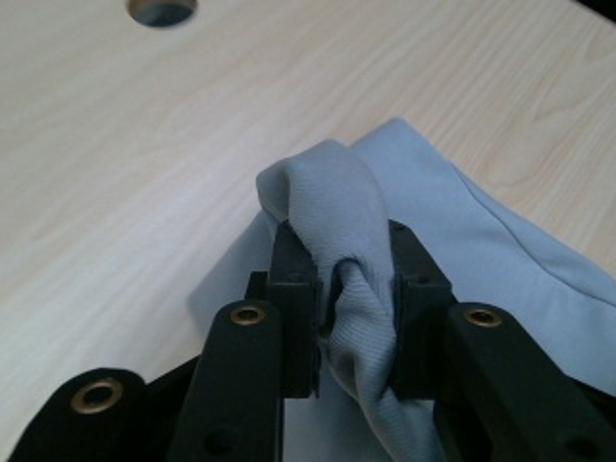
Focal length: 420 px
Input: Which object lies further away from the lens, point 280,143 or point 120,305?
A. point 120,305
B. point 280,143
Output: B
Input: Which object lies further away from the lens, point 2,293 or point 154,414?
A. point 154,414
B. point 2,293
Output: B
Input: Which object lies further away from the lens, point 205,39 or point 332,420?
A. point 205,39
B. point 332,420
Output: A
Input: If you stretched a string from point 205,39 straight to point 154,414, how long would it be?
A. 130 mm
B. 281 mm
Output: B
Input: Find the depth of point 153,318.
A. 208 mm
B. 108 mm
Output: A
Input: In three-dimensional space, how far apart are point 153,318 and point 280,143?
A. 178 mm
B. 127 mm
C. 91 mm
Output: B
